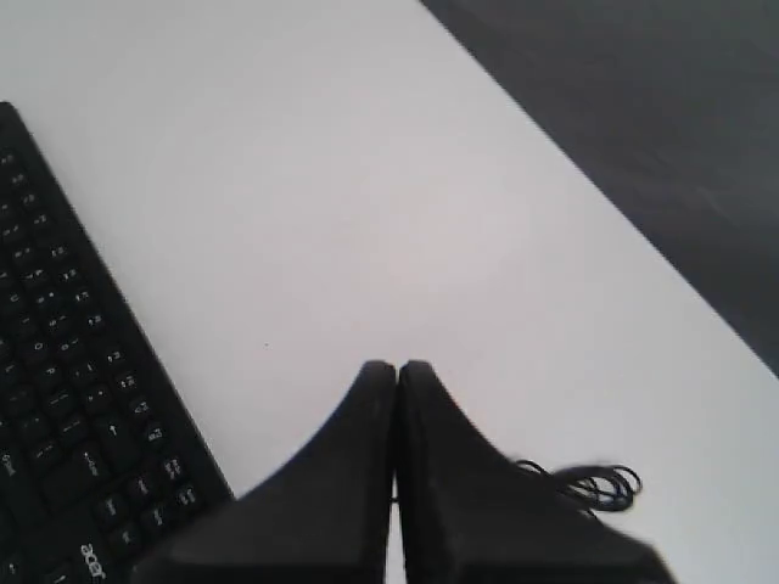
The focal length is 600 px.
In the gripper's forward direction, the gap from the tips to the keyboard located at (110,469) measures 0.193 metres.
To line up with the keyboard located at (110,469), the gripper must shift left.
